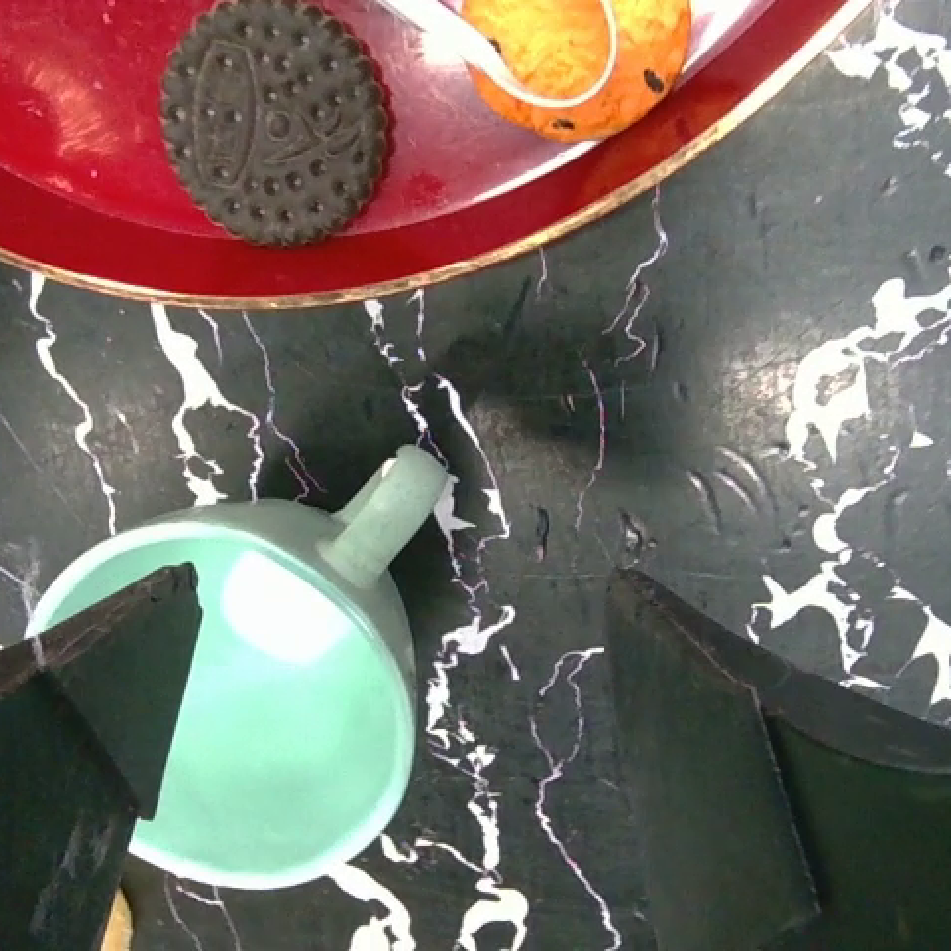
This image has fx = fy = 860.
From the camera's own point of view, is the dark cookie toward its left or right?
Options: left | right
left
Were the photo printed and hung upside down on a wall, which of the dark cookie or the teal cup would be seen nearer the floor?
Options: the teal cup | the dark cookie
the dark cookie
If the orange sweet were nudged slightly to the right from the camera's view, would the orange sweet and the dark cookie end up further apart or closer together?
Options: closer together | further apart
further apart
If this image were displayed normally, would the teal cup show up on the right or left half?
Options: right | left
left
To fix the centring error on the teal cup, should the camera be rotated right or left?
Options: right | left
left
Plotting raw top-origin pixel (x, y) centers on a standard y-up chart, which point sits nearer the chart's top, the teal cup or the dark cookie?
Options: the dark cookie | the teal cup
the teal cup
